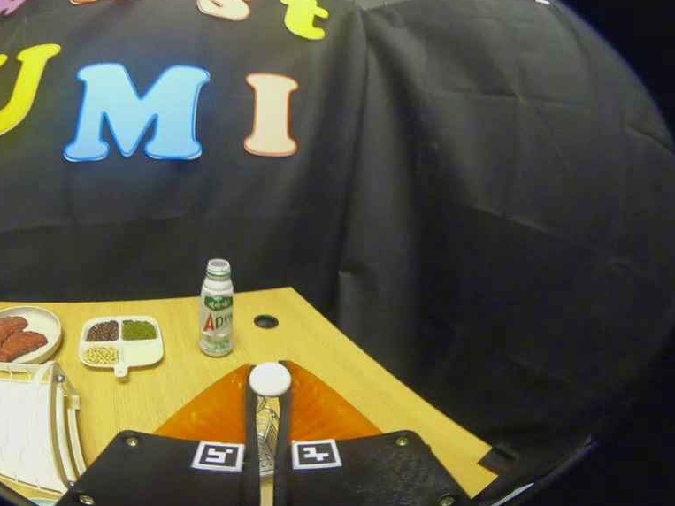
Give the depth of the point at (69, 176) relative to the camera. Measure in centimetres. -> 42.1 cm.
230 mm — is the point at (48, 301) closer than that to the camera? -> No.
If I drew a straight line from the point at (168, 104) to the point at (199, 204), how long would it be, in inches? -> 12.7 in.
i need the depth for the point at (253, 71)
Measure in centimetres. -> 66.9 cm.
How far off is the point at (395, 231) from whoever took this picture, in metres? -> 0.878 m.
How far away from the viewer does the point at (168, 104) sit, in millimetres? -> 544 mm.
